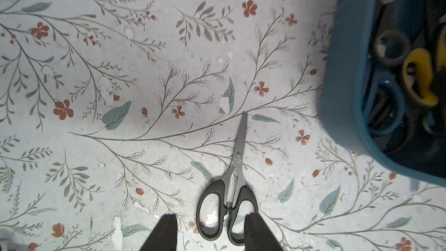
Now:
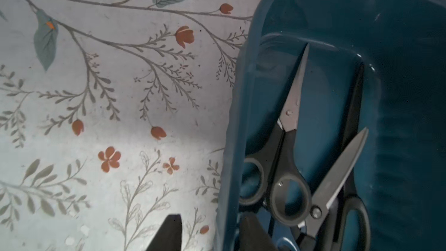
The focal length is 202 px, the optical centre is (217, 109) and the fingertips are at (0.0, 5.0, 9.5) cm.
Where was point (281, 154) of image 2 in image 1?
[381, 19]
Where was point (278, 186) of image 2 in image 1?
[380, 43]
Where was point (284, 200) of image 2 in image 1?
[385, 52]
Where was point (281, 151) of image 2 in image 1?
[382, 17]
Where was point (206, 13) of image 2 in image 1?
out of view
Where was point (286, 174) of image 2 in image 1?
[386, 30]
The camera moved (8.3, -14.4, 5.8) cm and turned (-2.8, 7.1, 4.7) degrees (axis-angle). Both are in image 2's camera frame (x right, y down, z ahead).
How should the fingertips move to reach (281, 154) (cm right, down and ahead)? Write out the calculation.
Same point in image 1: (381, 19)
Lens distortion: small
Without the rotation = (381, 19) rotated by (2.8, -7.1, -4.7) degrees = (339, 4)
Parallax in y = 4 - 154 = -150 px
Pixels from centre = 4 - 109 = -105 px
Depth = (focal length × move down - pixels from centre × move ahead) / parallax = (202 × (-14.4) - (-105) × 5.8) / (-150) = (-2908.8 - (-609)) / (-150) = -2299.8 / (-150) = 15.3 cm
Right of the camera ≈ 4.9 cm
Down from the camera ≈ 3.1 cm
From the fingertips = (right, down, depth) - fingertips = (4.9, 3.1, 15.3) - (0.0, 5.0, 9.5) = (4.9, -1.9, 5.8) cm
Would the fingertips close on that exact spot? no
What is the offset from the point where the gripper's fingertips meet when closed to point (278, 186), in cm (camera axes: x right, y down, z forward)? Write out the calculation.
Same point in image 1: (380, 43)
Lens distortion: small
Without the rotation = (380, 43) rotated by (2.8, -7.1, -4.7) degrees = (339, 27)
Parallax in y = 27 - 186 = -159 px
Pixels from centre = 27 - 109 = -82 px
Depth = (focal length × move down - pixels from centre × move ahead) / parallax = (202 × (-14.4) - (-82) × 5.8) / (-159) = (-2908.8 - (-475.6)) / (-159) = -2433.2 / (-159) = 15.3 cm
Right of the camera ≈ 4.7 cm
Down from the camera ≈ 5.4 cm
From the fingertips = (right, down, depth) - fingertips = (4.7, 5.4, 15.3) - (0.0, 5.0, 9.5) = (4.7, 0.4, 5.8) cm
Would the fingertips close on that exact spot? no
